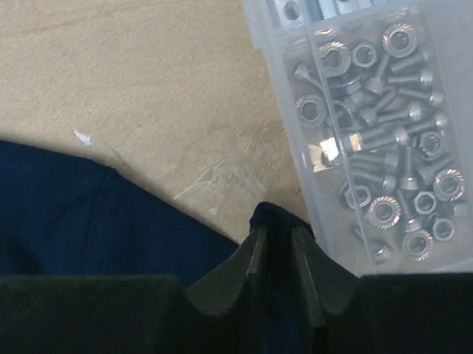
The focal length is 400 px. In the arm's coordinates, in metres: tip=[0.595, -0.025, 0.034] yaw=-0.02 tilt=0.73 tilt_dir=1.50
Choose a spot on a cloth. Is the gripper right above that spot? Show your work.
Cloth: pixel (10, 208)
Spot straight below the gripper: (280, 238)
Gap right in the picture ≈ -0.103 m
Gap up in the picture ≈ 0.011 m
Picture right, in the arm's axes = (cos(yaw), sin(yaw)) = (cos(-0.02), sin(-0.02)) = (1.000, -0.020)
Picture up, in the arm's axes = (-sin(yaw), cos(yaw)) = (0.020, 1.000)
Move = gap right × picture right + gap up × picture up = -0.103 × (1.000, -0.020) + 0.011 × (0.020, 1.000) = (-0.103, 0.013) m
Target = tip + move = (0.595, -0.025) + (-0.103, 0.013) = (0.492, -0.012) m
Length of the move = √((-0.103)² + 0.013²) = 0.104 m
Lined up (within 0.02 m)? 0.104 ≥ 0.02, so no
